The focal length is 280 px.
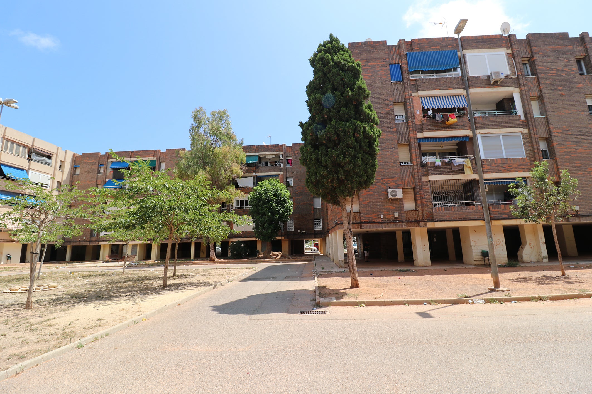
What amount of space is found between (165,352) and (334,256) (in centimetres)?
1911

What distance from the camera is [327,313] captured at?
25.8ft

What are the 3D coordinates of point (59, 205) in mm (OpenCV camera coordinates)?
(-7644, 279, 9188)

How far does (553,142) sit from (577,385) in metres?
22.5

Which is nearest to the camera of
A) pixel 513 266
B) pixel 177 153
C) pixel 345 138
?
pixel 345 138

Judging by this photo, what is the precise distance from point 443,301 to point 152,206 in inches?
449

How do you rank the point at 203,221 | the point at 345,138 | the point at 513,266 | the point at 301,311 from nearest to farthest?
the point at 301,311 → the point at 345,138 → the point at 203,221 → the point at 513,266

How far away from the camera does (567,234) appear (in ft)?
72.5

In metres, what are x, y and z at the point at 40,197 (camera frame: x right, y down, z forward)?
(-7.84, 0.02, 8.73)

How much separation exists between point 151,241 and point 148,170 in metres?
24.7

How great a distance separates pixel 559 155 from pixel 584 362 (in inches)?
844

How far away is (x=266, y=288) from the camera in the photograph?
1260 centimetres

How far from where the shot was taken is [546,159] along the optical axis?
1973cm

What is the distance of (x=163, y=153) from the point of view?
129 ft

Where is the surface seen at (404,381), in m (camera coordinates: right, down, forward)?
(1.39, 2.37, 3.64)

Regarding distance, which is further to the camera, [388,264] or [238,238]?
[238,238]

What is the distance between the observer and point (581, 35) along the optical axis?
69.4 feet

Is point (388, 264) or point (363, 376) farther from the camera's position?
point (388, 264)

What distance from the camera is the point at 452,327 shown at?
19.6 ft

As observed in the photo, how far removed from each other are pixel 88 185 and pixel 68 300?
3598 centimetres

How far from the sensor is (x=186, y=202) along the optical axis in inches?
502

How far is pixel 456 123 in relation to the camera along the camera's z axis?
20031mm

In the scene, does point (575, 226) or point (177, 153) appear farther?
point (177, 153)
